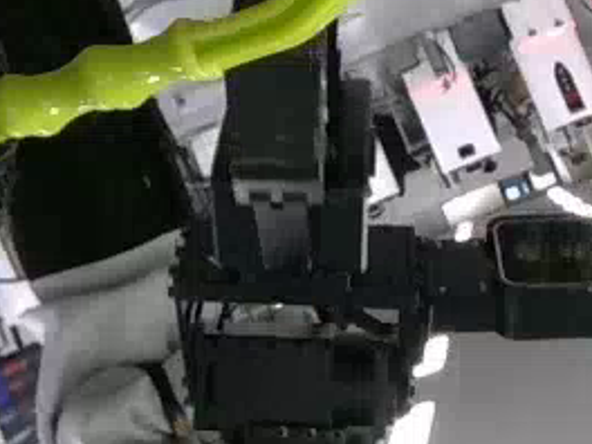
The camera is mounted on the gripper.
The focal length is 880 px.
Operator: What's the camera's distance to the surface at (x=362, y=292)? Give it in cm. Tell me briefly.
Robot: The z-distance from the camera to the surface at (x=362, y=292) is 32.3 centimeters.
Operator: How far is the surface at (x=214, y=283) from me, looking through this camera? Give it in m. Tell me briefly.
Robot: Measured from the camera, the surface at (x=214, y=283) is 0.327 meters away.
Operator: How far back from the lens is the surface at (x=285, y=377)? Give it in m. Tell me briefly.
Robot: The distance from the camera to the surface at (x=285, y=377) is 0.340 meters.
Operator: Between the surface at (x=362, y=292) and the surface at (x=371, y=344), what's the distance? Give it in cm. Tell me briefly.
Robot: The real-world distance between the surface at (x=362, y=292) and the surface at (x=371, y=344) is approximately 2.1 centimeters.
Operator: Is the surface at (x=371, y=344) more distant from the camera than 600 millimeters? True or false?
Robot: false
